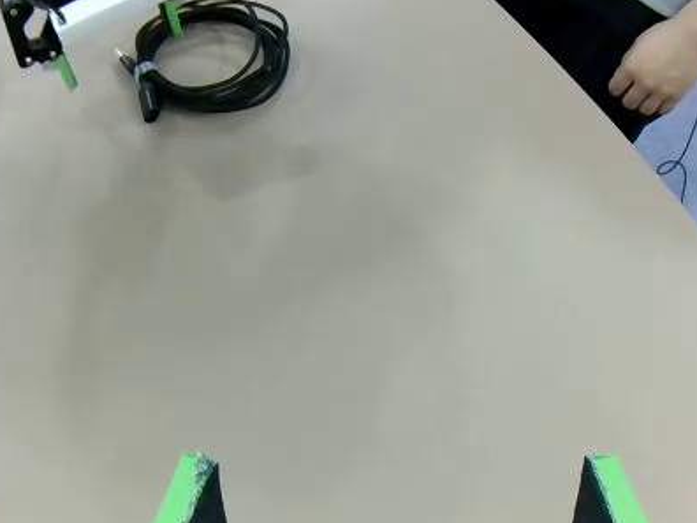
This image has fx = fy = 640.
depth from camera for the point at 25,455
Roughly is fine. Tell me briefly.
Close to 0.36 meters.
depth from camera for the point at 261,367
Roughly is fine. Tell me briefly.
Close to 0.40 meters.
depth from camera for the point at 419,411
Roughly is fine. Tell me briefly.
Close to 0.40 meters.
